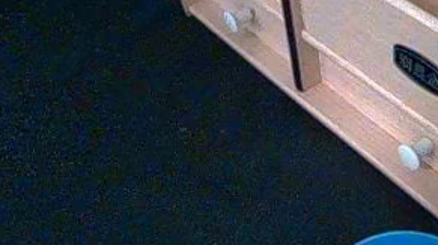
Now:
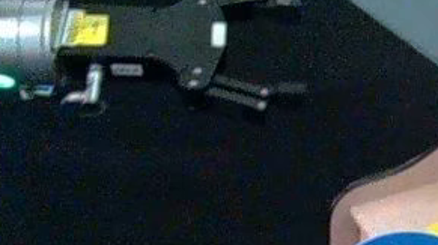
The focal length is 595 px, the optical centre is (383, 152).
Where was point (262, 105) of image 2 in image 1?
out of view
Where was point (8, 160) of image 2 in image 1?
out of view
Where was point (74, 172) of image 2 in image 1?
out of view
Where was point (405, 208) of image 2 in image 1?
out of view
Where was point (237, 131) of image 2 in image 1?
out of view
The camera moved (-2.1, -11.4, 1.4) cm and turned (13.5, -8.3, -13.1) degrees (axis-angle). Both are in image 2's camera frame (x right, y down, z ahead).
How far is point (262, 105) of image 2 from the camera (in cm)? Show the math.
In image 1: out of view, so can't triangulate
Depth ~ 36.0 cm
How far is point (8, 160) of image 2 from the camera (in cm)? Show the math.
In image 1: out of view, so can't triangulate
Depth ~ 47.6 cm
